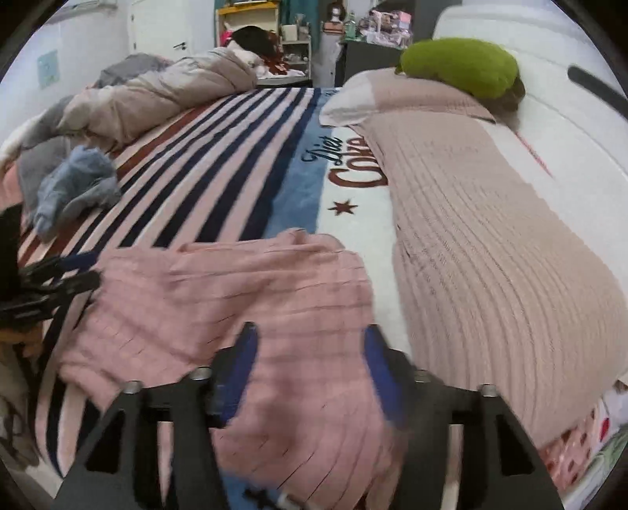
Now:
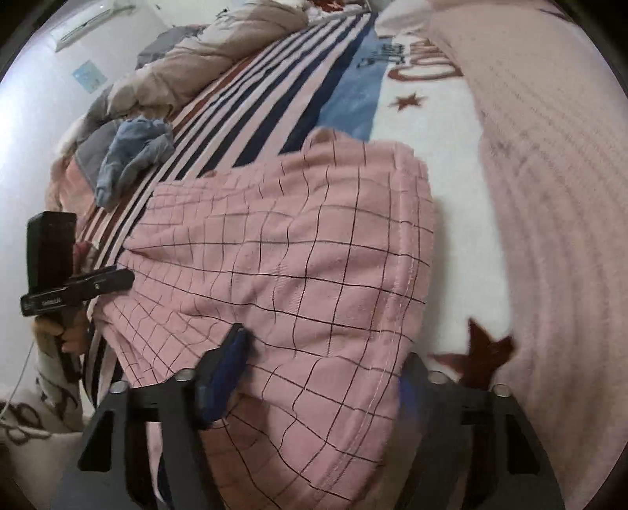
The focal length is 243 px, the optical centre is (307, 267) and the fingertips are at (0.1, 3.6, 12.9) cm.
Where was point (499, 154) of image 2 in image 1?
[406, 260]
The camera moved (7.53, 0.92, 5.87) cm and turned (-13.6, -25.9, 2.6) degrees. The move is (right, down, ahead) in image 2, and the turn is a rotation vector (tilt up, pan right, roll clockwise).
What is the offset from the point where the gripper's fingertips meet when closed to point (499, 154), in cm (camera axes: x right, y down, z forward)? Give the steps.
Same point in image 1: (406, 260)
Lens distortion: too large to triangulate
Depth by eye ≈ 10.9 cm
Right of the camera ≈ 12.8 cm
Down from the camera ≈ -7.5 cm
From the fingertips = (right, down, depth) − fingertips = (12.8, -7.5, 10.9) − (0.1, 3.6, 12.9) = (12.7, -11.1, -2.0) cm
Between the fingers? no
